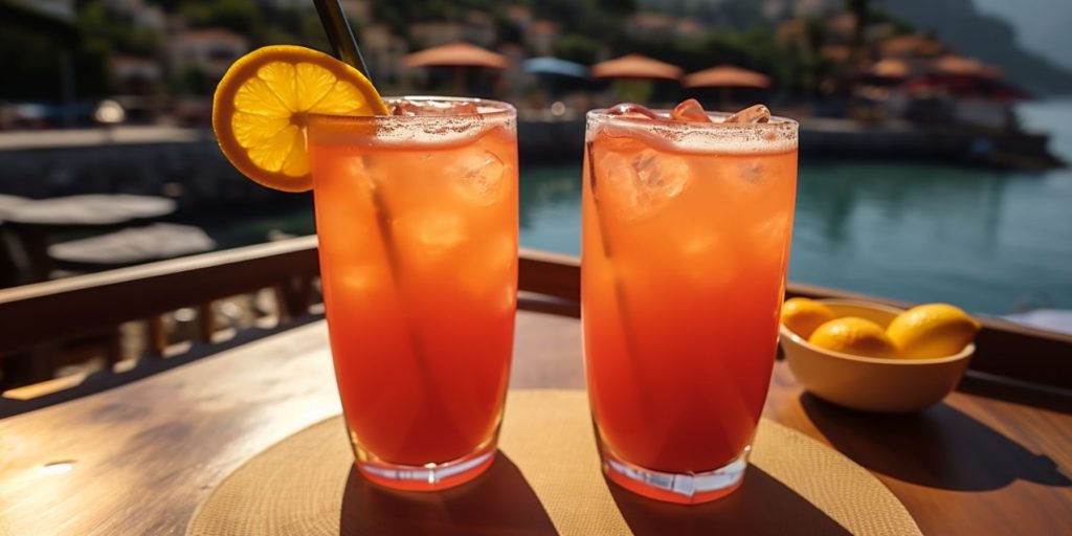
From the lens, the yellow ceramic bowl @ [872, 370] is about 729 millimeters away.
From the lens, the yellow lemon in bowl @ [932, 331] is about 768 millimeters away.
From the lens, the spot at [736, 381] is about 640 millimeters away.
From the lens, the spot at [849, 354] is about 757 millimeters away.
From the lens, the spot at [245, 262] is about 952 millimeters away.
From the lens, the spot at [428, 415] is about 647 millimeters away.
